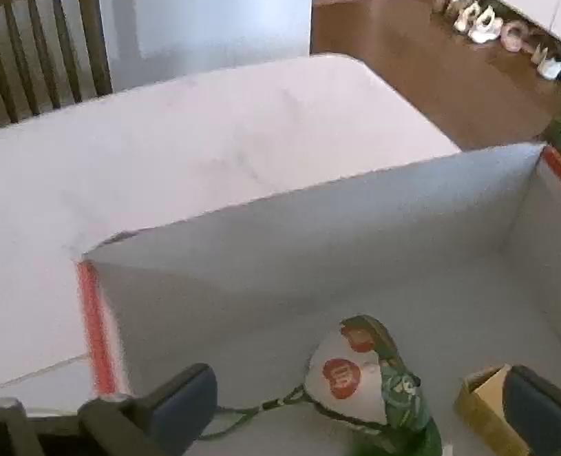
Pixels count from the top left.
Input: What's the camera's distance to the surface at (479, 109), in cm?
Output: Around 177.3 cm.
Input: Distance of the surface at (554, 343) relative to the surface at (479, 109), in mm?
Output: Around 1646 mm.
